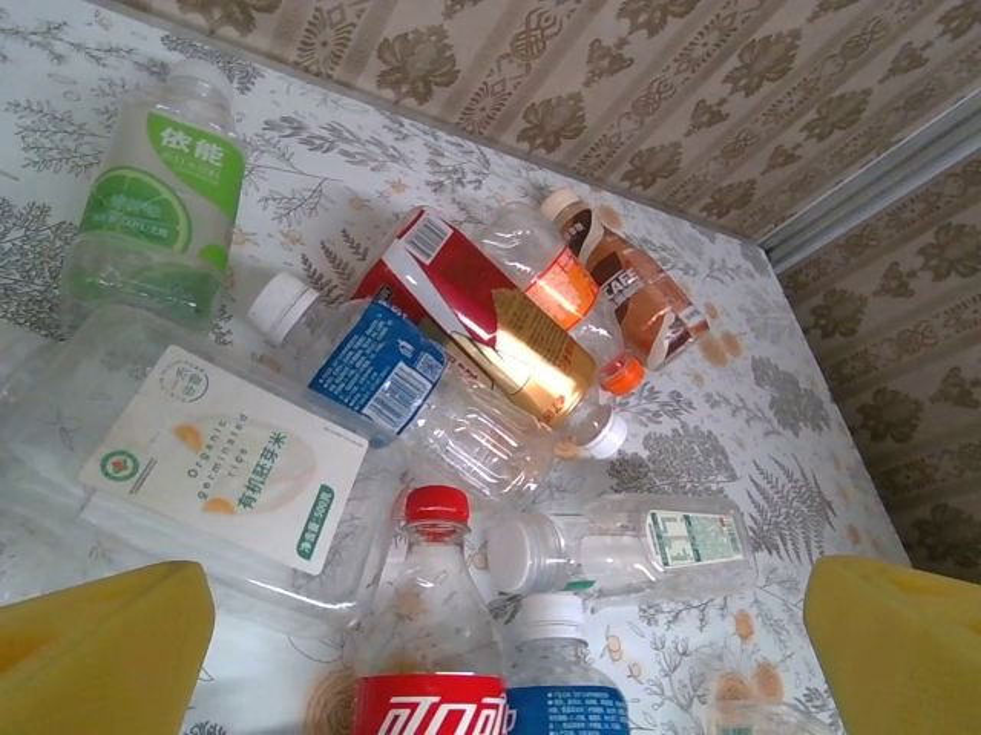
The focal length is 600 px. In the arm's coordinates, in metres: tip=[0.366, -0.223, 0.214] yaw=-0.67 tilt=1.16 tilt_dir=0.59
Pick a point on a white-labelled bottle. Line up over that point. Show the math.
White-labelled bottle: at (635, 550)
Going straight down, the gripper lands at: (215, 703)
Offset right in the image ≈ 0.180 m
Offset up in the image ≈ 0.076 m
Image right, in the arm's axes = (cos(yaw), sin(yaw)) = (cos(-0.67), sin(-0.67)) = (0.784, -0.621)
Image up, in the arm's axes = (-sin(yaw), cos(yaw)) = (0.621, 0.784)
Move = offset right · image right + offset up · image up = 0.180 · (0.784, -0.621) + 0.076 · (0.621, 0.784) = (0.188, -0.052) m
Target = tip + move = (0.366, -0.223) + (0.188, -0.052) = (0.554, -0.275) m
Length of the move = √(0.188² + (-0.052)²) = 0.195 m
Lined up already (within 0.02 m)? 0.195 ≥ 0.02, so no
